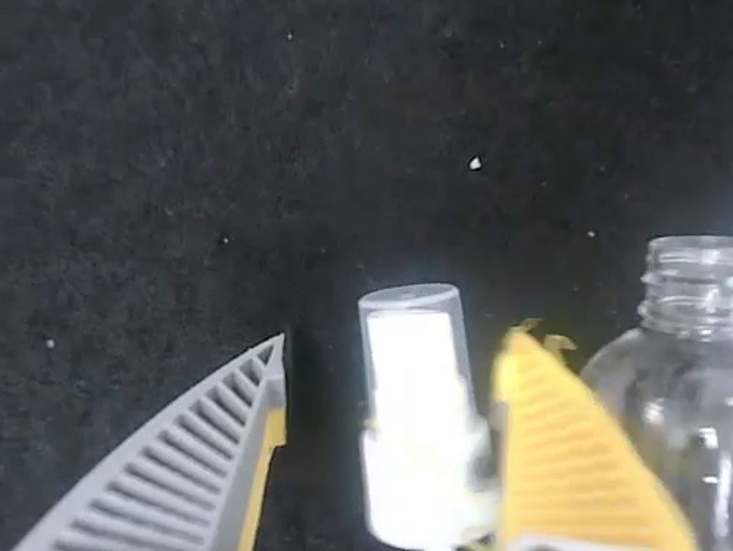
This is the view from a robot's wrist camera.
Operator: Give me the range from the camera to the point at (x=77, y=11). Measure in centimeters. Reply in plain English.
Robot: Relative to the camera, the point at (x=77, y=11) sits at a depth of 12.4 cm.
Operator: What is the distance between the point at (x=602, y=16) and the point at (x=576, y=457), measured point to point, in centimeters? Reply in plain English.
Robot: A string stretched from the point at (x=602, y=16) to the point at (x=576, y=457) would measure 8.6 cm.
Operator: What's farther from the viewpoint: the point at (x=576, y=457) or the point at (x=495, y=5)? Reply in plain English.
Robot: When the point at (x=576, y=457) and the point at (x=495, y=5) are compared by camera distance, the farther is the point at (x=495, y=5).
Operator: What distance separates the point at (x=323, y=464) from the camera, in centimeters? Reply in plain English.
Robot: The distance from the camera to the point at (x=323, y=464) is 14.0 cm.
